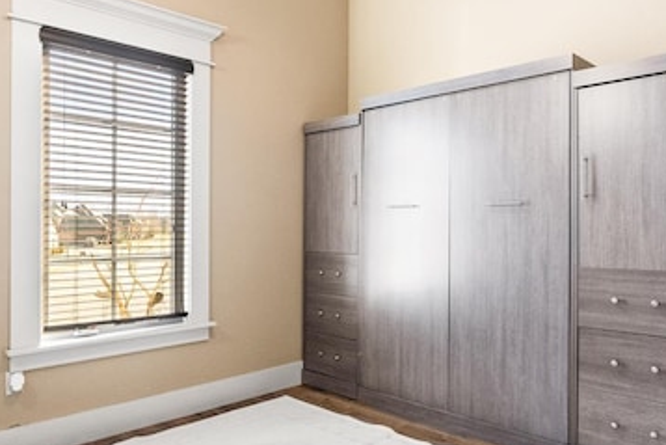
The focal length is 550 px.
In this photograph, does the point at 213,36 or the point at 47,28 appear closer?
the point at 47,28

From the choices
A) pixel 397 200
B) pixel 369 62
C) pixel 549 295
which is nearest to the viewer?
pixel 549 295

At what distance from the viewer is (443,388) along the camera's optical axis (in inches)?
123

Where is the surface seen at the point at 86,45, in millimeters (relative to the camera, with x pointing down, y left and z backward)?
(-957, 1315, -3178)

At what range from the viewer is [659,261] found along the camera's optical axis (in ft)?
7.47

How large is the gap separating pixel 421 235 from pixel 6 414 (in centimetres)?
235

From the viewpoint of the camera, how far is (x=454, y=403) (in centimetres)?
307

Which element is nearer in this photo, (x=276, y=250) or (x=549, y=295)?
(x=549, y=295)

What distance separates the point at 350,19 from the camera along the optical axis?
451 centimetres

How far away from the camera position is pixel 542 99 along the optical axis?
8.92ft

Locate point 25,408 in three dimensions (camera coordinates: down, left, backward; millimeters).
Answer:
(951, 1548, -2996)

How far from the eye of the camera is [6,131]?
2.94 meters

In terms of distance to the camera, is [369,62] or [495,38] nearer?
[495,38]

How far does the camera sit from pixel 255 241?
3.91m

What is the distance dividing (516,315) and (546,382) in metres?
0.36

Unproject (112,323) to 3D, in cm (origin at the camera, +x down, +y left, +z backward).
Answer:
(58, 125, -335)

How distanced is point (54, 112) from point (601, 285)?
2940mm

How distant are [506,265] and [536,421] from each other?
0.81 metres

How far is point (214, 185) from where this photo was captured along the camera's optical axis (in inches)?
146

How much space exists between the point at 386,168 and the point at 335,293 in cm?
98

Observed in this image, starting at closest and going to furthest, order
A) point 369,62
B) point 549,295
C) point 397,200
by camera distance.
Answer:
1. point 549,295
2. point 397,200
3. point 369,62

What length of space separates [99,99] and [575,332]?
285 cm

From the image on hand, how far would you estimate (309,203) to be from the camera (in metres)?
4.13
